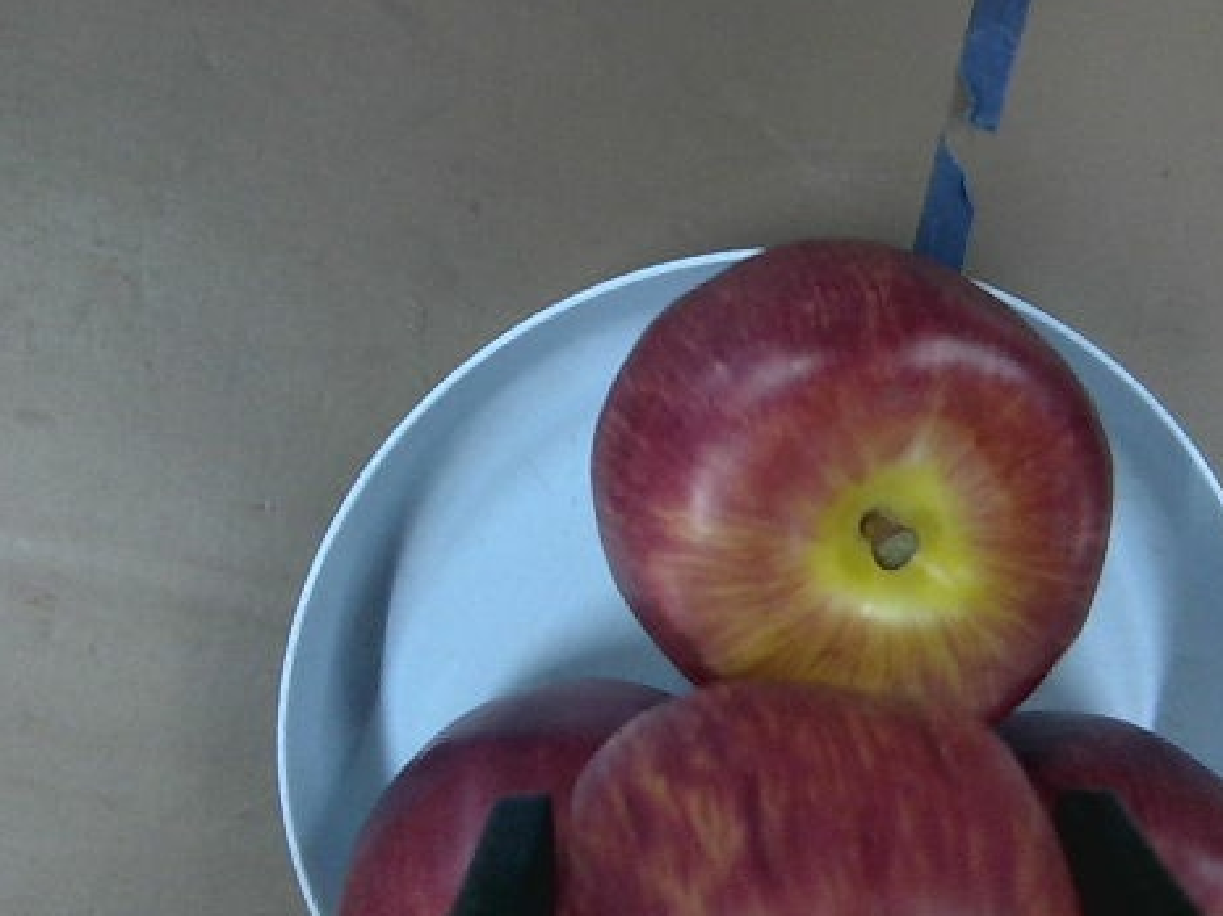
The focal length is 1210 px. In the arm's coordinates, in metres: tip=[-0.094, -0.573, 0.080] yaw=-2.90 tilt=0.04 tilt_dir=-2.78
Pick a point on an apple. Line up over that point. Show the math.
Apple: pixel (854, 478)
Going straight down, the gripper lands at: (759, 673)
Error right in the picture: about 0.008 m
Error up in the picture: about 0.050 m
Picture right, in the arm's axes = (cos(yaw), sin(yaw)) = (cos(-2.90), sin(-2.90)) = (-0.971, -0.239)
Picture up, in the arm's axes = (-sin(yaw), cos(yaw)) = (0.239, -0.971)
Move = error right * picture right + error up * picture up = 0.008 * (-0.971, -0.239) + 0.050 * (0.239, -0.971) = (0.004, -0.050) m
Target = tip + move = (-0.094, -0.573) + (0.004, -0.050) = (-0.090, -0.623) m
Length of the move = sqrt(0.004^2 + (-0.050)^2) = 0.050 m
Lined up to begin with (within 0.02 m)? 0.050 >= 0.02, so no
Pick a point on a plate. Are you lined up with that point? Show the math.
Plate: pixel (457, 589)
Going straight down, the gripper lands at: (759, 673)
Error right in the picture: about -0.057 m
Error up in the picture: about 0.019 m
Picture right, in the arm's axes = (cos(yaw), sin(yaw)) = (cos(-2.90), sin(-2.90)) = (-0.971, -0.239)
Picture up, in the arm's axes = (-sin(yaw), cos(yaw)) = (0.239, -0.971)
Move = error right * picture right + error up * picture up = -0.057 * (-0.971, -0.239) + 0.019 * (0.239, -0.971) = (0.060, -0.005) m
Target = tip + move = (-0.094, -0.573) + (0.060, -0.005) = (-0.034, -0.578) m
Length of the move = sqrt(0.060^2 + (-0.005)^2) = 0.060 m
Lined up (within 0.02 m)? 0.060 >= 0.02, so no
